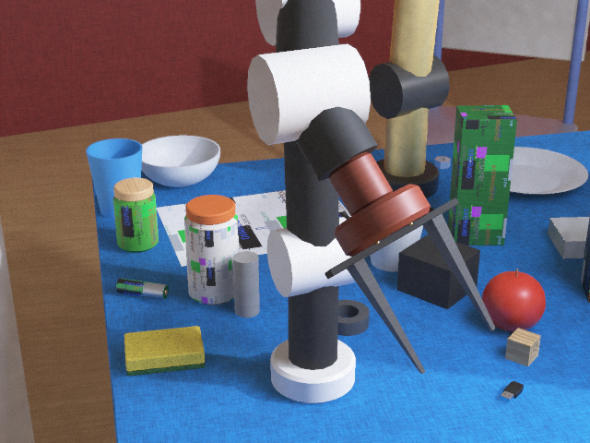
width check, the jar located at (135, 215) vs 0.03 m: is it wider
Reply YES or NO.
Answer: YES.
Give me the longest visible dimension of the jar located at (135, 215). I need it in m.
Answer: 0.11 m.
Seen from the camera, which is farther off, the battery or the plug located at (512, 391)?
Answer: The battery.
Distance of the plate located at (545, 172) relative to the jar located at (135, 215)? I need it in m.
Answer: 0.74 m.
Which is nearer in depth, the plate located at (545, 172) or the jar located at (135, 215)?
Answer: The jar.
Length of the straight line joining the battery located at (142, 289) and the plug located at (512, 391)? I need it in m.
Answer: 0.52 m.
